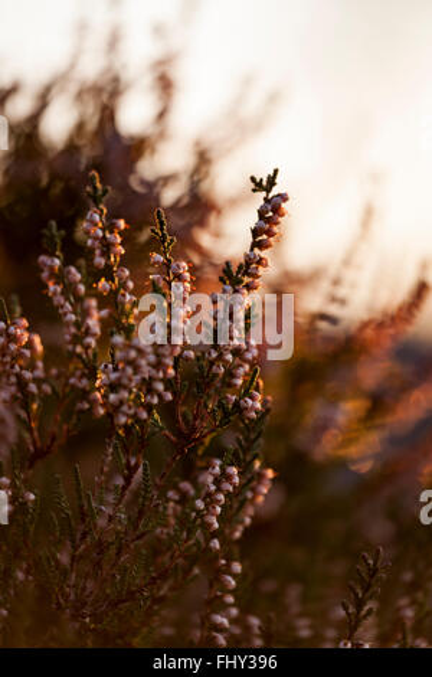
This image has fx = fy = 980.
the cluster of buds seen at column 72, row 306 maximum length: 30 millimeters
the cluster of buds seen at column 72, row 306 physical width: 11 millimeters
